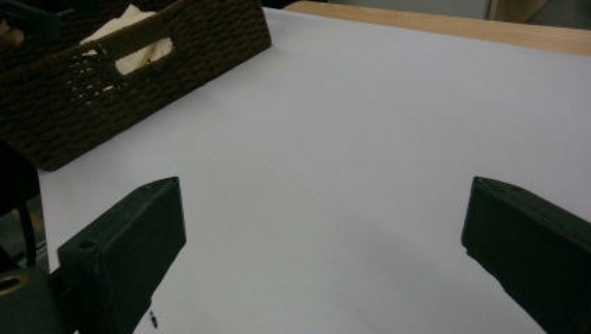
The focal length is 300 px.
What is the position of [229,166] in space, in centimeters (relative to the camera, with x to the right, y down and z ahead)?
(-6.6, 0.0, 30.5)

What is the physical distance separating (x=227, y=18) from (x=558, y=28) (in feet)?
1.367

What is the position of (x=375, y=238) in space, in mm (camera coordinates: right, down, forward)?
(56, 50, 211)

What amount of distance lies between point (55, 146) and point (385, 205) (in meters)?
0.388

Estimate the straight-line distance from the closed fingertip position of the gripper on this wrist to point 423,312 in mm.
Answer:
117

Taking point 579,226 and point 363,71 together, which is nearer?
point 579,226

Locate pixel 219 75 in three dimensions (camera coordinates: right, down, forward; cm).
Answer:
(-11.5, -13.8, 45.9)

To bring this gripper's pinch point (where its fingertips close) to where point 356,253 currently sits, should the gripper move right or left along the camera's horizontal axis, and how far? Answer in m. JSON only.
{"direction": "right", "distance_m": 0.033}

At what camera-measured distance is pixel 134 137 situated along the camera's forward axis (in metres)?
0.394

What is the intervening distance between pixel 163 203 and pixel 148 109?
0.383 m

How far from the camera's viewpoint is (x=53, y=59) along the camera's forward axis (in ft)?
1.080

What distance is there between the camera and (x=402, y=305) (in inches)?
6.98

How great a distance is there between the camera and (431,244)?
199 millimetres

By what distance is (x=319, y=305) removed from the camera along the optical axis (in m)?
0.188

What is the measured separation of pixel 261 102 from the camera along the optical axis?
0.377m

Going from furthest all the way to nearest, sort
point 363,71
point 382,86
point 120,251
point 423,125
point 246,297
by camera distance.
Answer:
point 363,71 > point 382,86 > point 423,125 > point 246,297 > point 120,251

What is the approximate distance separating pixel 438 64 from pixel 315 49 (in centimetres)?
17.8

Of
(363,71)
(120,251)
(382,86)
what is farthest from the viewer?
(363,71)

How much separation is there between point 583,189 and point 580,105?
0.095 meters

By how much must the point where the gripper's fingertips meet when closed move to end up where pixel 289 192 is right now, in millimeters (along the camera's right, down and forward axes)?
(-14, 16, 148)

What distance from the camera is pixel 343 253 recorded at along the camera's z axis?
8.23 inches

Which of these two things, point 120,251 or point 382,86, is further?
point 382,86

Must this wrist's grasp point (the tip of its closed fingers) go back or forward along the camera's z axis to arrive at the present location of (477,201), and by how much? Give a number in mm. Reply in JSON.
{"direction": "back", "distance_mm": 26}

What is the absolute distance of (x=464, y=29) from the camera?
1.352ft

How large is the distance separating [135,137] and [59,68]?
10.7 cm

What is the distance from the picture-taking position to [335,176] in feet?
0.859

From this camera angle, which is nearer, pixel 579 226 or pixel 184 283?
pixel 579 226
